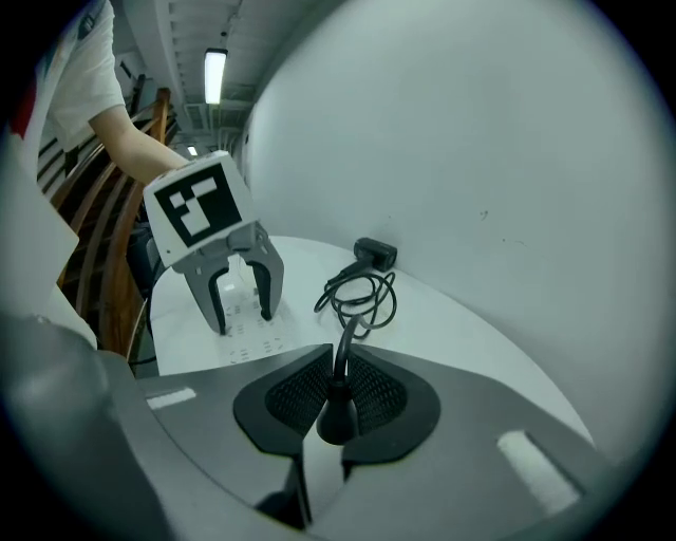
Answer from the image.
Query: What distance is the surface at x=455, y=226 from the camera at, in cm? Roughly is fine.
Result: about 31 cm
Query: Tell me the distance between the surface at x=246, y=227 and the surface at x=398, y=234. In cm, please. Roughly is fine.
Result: about 41 cm
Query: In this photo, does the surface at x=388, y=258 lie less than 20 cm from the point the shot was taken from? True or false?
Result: false
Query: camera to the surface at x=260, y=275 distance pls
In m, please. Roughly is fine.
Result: about 0.20 m
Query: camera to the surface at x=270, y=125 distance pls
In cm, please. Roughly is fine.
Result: about 109 cm
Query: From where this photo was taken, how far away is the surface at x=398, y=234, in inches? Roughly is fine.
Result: about 17 in
